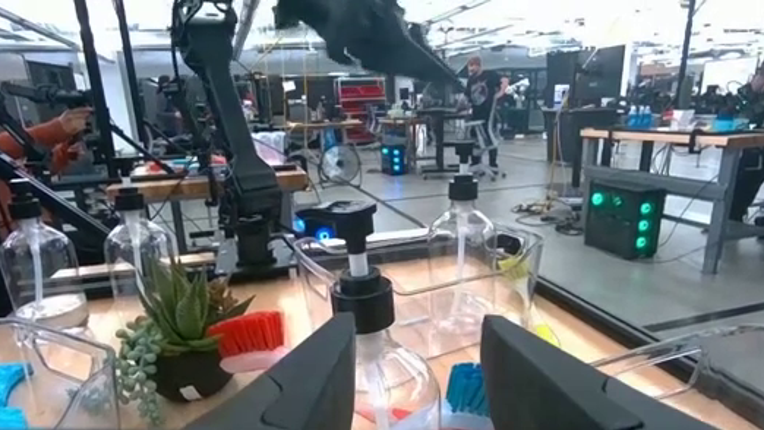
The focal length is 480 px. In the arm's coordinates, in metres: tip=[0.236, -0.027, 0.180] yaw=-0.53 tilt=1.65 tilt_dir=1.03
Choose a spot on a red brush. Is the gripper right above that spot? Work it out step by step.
Red brush: pixel (251, 345)
Going straight down, the gripper lands: below the image
Gap right in the image ≈ -0.114 m
Gap up in the image ≈ 0.261 m
Image right, in the arm's axes = (cos(yaw), sin(yaw)) = (cos(-0.53), sin(-0.53)) = (0.863, -0.506)
Image up, in the arm's axes = (-sin(yaw), cos(yaw)) = (0.506, 0.863)
Move = gap right × image right + gap up × image up = -0.114 × (0.863, -0.506) + 0.261 × (0.506, 0.863) = (0.034, 0.283) m
Target = tip + move = (0.236, -0.027) + (0.034, 0.283) = (0.270, 0.256) m
Length of the move = √(0.034² + 0.283²) = 0.285 m
Lined up (within 0.02 m)? 0.285 ≥ 0.02, so no
